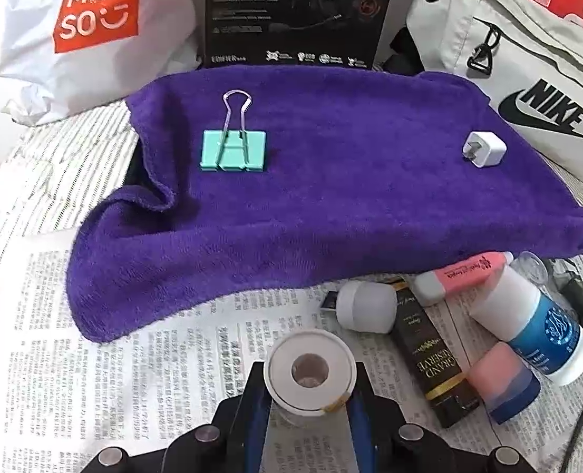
I need the depth offset of the surface at (393, 127) relative to the surface at (98, 258), please.
(a) 3.7cm
(b) 15.3cm
(c) 7.5cm
(d) 31.2cm
(b) 15.3cm
From the surface at (214, 353), how far is the surface at (398, 338)?
(a) 6.0cm
(b) 4.3cm
(c) 3.0cm
(d) 8.5cm
(d) 8.5cm
what is distance between the surface at (512, 385) and the surface at (405, 87)
(a) 54.9cm
(b) 29.0cm
(b) 29.0cm
What's the depth of the surface at (214, 353) in this frame?
(a) 22.7cm
(b) 8.1cm
(c) 13.6cm
(d) 4.9cm
(c) 13.6cm
Quick check: how far is the surface at (98, 258) from the surface at (183, 458)?
(a) 5.8cm
(b) 16.7cm
(c) 9.9cm
(c) 9.9cm
